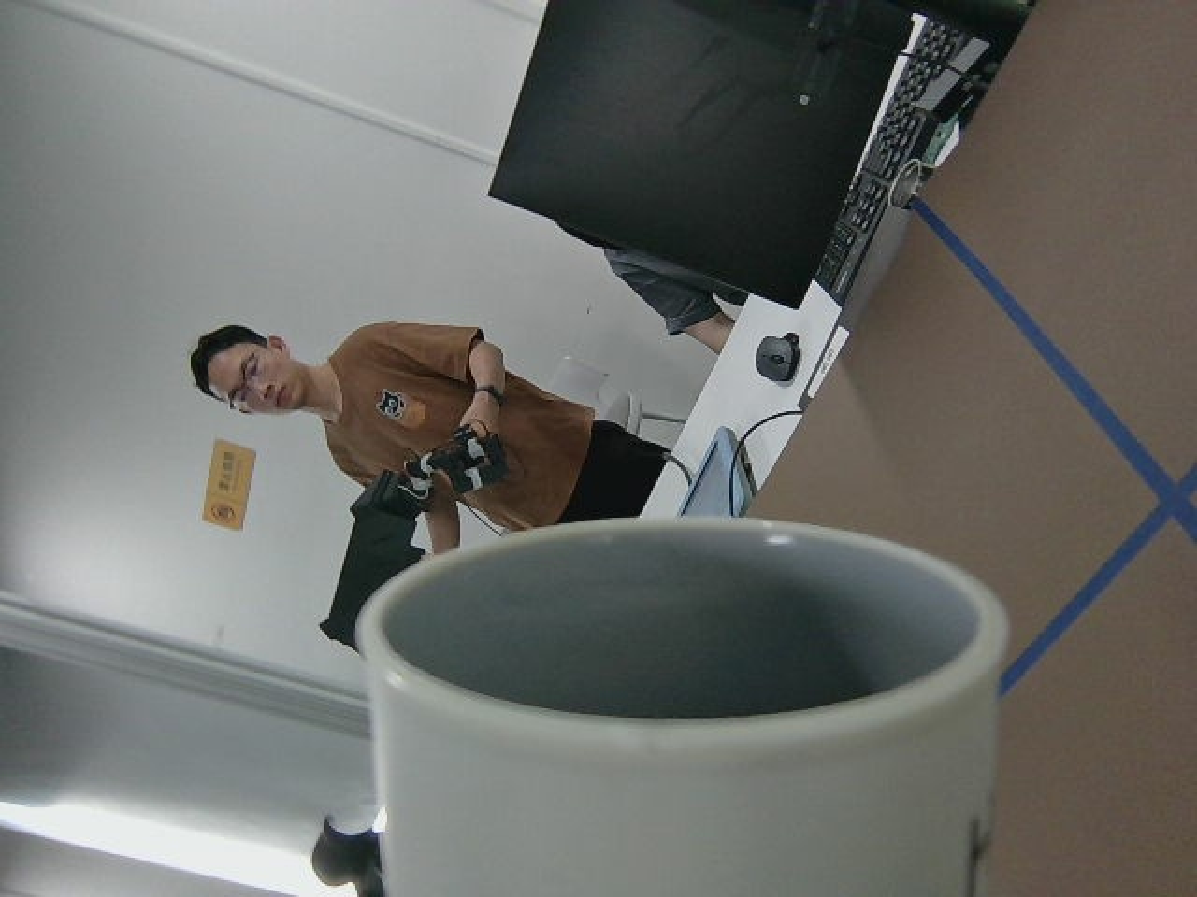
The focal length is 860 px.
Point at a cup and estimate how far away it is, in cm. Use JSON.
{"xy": [724, 752], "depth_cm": 8.4}
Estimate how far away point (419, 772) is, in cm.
9.6
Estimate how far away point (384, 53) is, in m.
2.436
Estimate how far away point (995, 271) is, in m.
0.586
